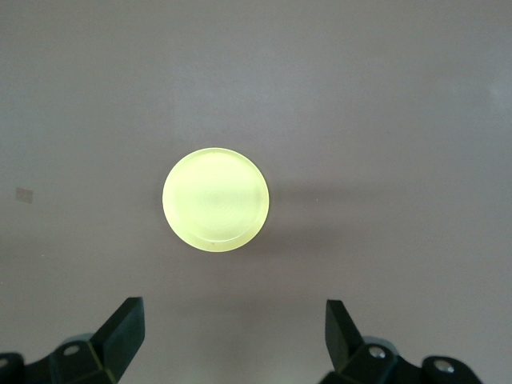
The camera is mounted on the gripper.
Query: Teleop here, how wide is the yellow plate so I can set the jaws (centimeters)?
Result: 18.8
